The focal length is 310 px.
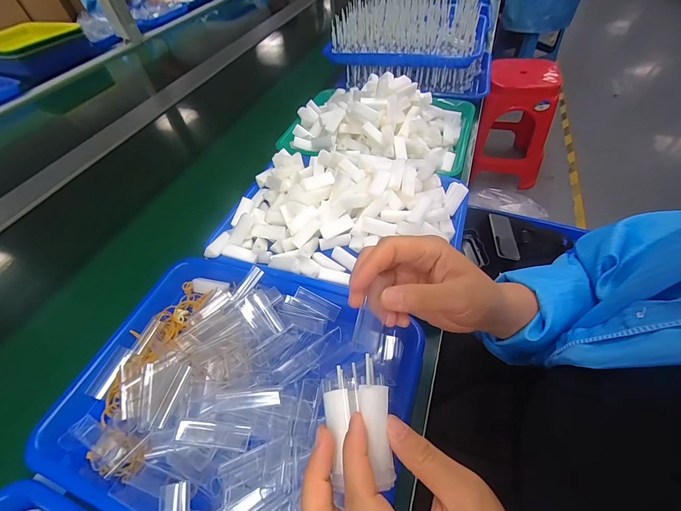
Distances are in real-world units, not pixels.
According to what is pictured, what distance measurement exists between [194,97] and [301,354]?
1.643 m

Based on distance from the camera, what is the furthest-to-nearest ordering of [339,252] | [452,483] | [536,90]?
[536,90], [339,252], [452,483]

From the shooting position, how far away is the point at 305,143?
0.564 m

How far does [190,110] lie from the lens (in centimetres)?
151.1

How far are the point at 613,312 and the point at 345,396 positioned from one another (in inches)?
8.23

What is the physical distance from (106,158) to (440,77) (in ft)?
3.771

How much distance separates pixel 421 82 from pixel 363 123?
317 mm

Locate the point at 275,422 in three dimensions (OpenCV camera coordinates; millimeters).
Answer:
(-58, 149, 280)

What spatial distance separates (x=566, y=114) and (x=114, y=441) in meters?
2.627

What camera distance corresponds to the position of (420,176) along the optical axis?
1.494ft

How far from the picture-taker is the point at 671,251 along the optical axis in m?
0.203

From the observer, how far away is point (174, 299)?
40.6 centimetres

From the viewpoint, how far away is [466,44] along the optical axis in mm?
631

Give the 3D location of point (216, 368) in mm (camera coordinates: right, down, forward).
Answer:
(-122, 110, 306)

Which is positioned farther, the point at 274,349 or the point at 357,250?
the point at 357,250

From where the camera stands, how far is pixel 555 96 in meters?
1.320

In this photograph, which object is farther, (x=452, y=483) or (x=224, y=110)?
(x=224, y=110)

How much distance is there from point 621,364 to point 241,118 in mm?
1825

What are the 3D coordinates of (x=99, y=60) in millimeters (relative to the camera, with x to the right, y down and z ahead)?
(-896, -722, 1162)

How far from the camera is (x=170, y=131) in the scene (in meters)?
1.355

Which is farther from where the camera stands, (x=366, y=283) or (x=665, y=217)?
(x=665, y=217)

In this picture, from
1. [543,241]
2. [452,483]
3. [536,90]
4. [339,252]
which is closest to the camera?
[452,483]

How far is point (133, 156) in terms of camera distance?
1157 millimetres
